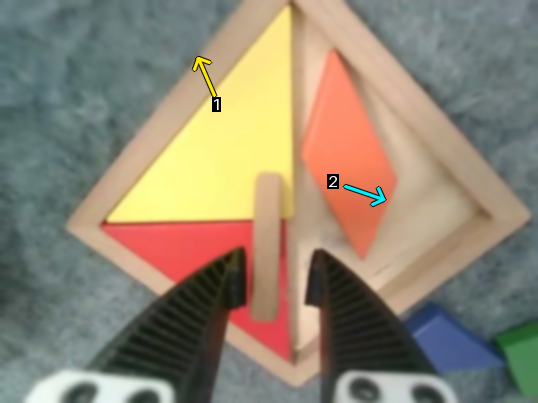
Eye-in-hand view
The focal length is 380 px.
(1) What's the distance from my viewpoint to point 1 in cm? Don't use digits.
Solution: thirteen centimetres
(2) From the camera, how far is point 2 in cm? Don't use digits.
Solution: fifteen centimetres
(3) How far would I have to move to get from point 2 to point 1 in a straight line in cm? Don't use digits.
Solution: eight centimetres
